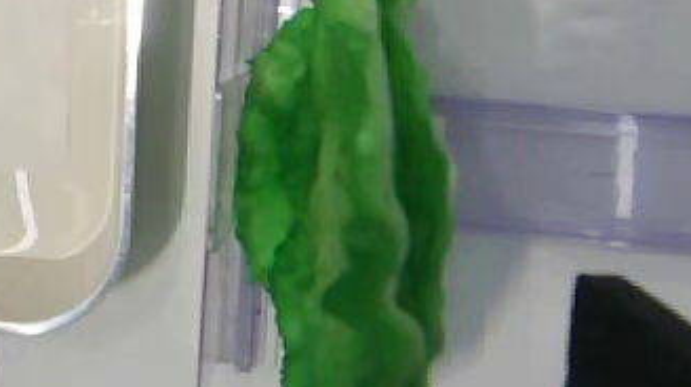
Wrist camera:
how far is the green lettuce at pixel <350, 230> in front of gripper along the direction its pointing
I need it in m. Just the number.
0.016
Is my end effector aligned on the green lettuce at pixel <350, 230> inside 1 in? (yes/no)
yes
